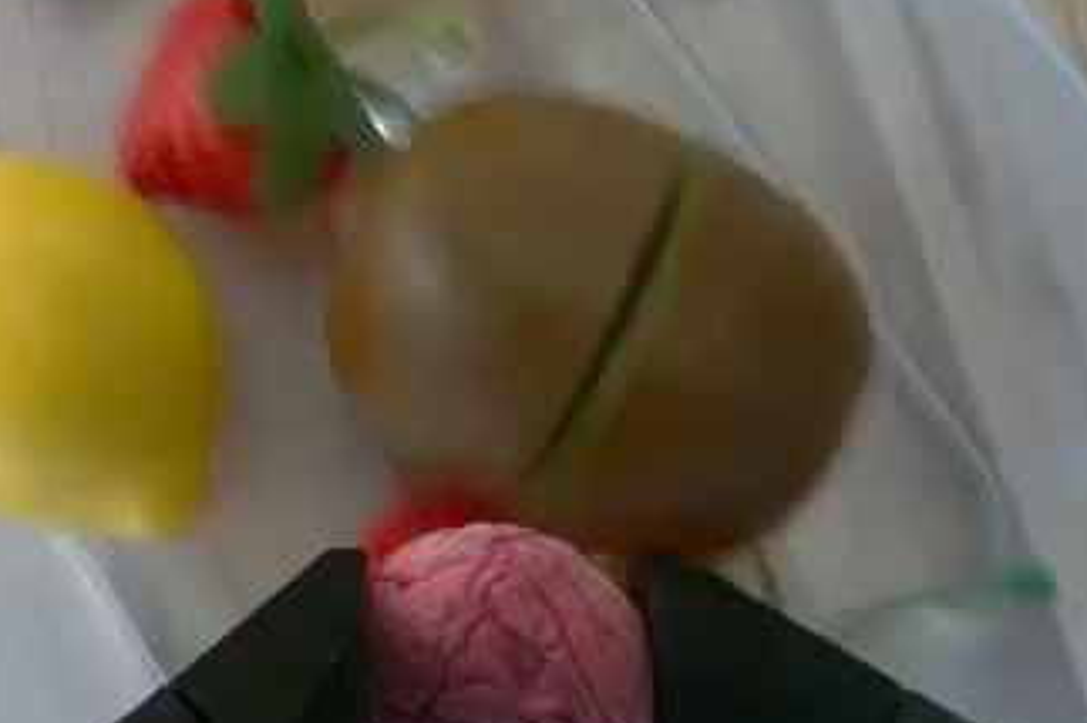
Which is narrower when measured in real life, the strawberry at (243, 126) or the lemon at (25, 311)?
The strawberry

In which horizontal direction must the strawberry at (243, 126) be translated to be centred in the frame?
Right

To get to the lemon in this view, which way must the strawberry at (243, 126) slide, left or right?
Left

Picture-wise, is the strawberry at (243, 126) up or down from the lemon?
Up

